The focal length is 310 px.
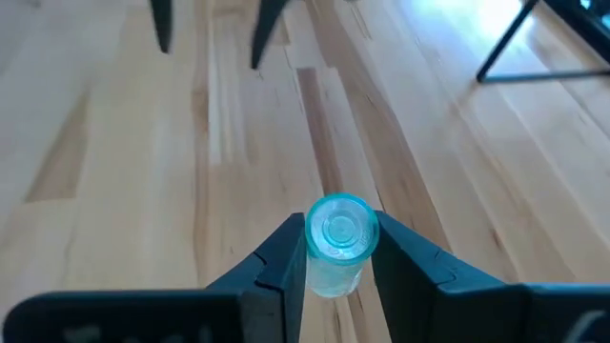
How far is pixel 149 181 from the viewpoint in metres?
0.23

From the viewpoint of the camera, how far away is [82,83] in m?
0.28

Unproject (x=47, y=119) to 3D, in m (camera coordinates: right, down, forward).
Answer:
(-0.220, -0.043, 0.254)

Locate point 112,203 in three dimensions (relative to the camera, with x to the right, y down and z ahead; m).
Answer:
(-0.144, 0.023, 0.222)

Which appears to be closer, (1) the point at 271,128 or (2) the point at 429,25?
(1) the point at 271,128

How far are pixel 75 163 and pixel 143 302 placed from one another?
0.852 feet

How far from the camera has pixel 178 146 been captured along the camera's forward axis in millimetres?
256

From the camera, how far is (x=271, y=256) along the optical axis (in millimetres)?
72

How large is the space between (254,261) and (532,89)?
1.337 feet

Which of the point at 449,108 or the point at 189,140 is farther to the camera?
the point at 449,108

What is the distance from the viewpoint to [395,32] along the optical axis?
0.38 m

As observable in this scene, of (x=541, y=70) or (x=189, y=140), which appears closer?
(x=189, y=140)

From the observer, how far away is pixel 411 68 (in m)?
0.35

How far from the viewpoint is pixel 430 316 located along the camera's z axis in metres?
0.06

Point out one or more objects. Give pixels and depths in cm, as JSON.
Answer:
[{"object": "bottle", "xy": [335, 243], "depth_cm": 9.0}]

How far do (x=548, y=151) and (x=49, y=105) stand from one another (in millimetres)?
464

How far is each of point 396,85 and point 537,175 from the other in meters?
0.16

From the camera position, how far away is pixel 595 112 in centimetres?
34.3
